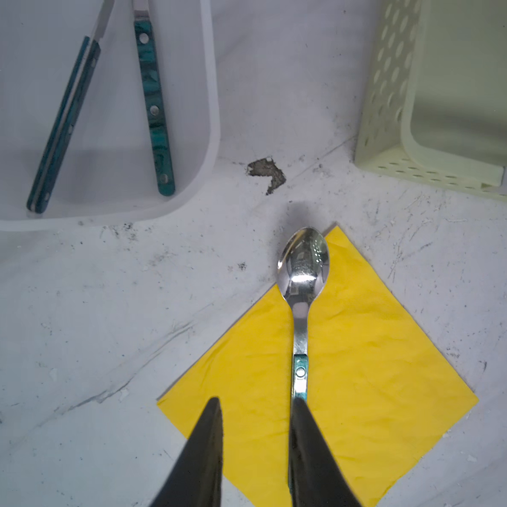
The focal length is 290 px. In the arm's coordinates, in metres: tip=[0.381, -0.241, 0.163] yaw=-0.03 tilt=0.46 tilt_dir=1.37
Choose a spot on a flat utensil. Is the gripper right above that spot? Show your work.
Flat utensil: at (152, 106)
Going straight down, the gripper lands at: (241, 315)
Gap right in the image ~ -0.064 m
Gap up in the image ~ 0.148 m
Image right, in the arm's axes = (cos(yaw), sin(yaw)) = (cos(-0.03), sin(-0.03)) = (1.000, -0.030)
Image up, in the arm's axes = (-sin(yaw), cos(yaw)) = (0.030, 1.000)
Move = gap right * image right + gap up * image up = -0.064 * (1.000, -0.030) + 0.148 * (0.030, 1.000) = (-0.060, 0.150) m
Goal = tip + move = (0.381, -0.241) + (-0.060, 0.150) = (0.321, -0.091) m
Length of the move = sqrt((-0.060)**2 + 0.150**2) = 0.162 m
Lined up (within 0.02 m)? 0.162 >= 0.02, so no
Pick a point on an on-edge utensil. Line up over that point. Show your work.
On-edge utensil: at (65, 119)
Going straight down, the gripper lands at: (241, 315)
Gap right in the image ~ -0.118 m
Gap up in the image ~ 0.133 m
Image right, in the arm's axes = (cos(yaw), sin(yaw)) = (cos(-0.03), sin(-0.03)) = (1.000, -0.030)
Image up, in the arm's axes = (-sin(yaw), cos(yaw)) = (0.030, 1.000)
Move = gap right * image right + gap up * image up = -0.118 * (1.000, -0.030) + 0.133 * (0.030, 1.000) = (-0.114, 0.137) m
Goal = tip + move = (0.381, -0.241) + (-0.114, 0.137) = (0.267, -0.104) m
Length of the move = sqrt((-0.114)**2 + 0.137**2) = 0.178 m
Lined up before moving (within 0.02 m)? 0.178 >= 0.02, so no
